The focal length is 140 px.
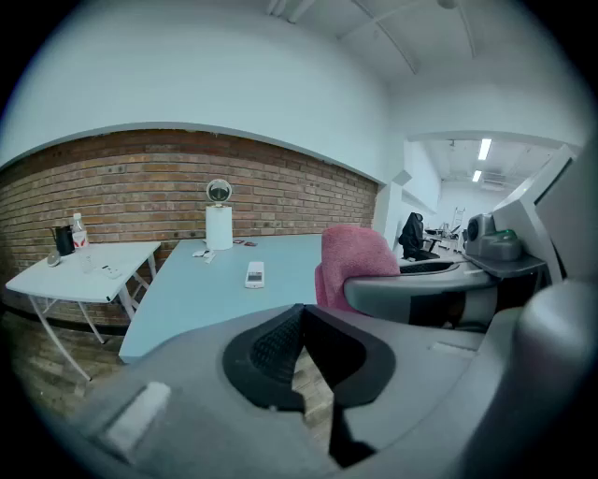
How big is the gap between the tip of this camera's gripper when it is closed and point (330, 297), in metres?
0.02

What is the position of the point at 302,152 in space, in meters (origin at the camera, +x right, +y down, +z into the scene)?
(0.007, -0.654, 1.046)

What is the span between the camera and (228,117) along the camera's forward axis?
60.6 centimetres

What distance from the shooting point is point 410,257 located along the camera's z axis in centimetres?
211.7

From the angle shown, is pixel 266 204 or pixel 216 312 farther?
pixel 266 204

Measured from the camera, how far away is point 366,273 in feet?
0.35

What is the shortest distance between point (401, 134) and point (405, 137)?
0.244ft

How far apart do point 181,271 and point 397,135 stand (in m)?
2.38

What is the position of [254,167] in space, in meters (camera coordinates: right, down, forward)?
(-0.318, -0.450, 0.884)

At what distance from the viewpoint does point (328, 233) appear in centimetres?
14.2

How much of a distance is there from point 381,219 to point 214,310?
6.434 ft

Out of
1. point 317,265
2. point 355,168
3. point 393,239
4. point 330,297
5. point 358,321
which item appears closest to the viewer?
point 358,321

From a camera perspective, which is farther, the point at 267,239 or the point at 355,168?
the point at 355,168

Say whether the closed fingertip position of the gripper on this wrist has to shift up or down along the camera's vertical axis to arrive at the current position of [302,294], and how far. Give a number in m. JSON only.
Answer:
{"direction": "down", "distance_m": 0.117}

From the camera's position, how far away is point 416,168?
6.736 feet

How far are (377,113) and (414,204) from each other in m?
2.18

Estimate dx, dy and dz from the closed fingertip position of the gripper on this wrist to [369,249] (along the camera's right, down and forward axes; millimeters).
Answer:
(51, -40, 5)

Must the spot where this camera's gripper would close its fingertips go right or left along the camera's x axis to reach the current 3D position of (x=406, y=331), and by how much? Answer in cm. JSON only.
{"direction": "right", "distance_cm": 4.7}

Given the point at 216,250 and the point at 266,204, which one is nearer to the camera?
the point at 216,250

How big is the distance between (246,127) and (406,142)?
1.89 meters

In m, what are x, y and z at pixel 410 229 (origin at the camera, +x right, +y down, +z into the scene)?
(1.908, -0.077, 2.110)

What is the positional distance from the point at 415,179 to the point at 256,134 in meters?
2.75

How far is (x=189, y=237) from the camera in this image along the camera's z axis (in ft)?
2.45

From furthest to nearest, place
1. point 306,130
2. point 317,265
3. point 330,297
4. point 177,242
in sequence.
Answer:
point 306,130 → point 177,242 → point 317,265 → point 330,297

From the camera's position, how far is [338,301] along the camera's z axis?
11.3 cm

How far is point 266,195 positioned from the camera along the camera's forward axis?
3.194 feet

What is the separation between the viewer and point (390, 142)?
147.6cm
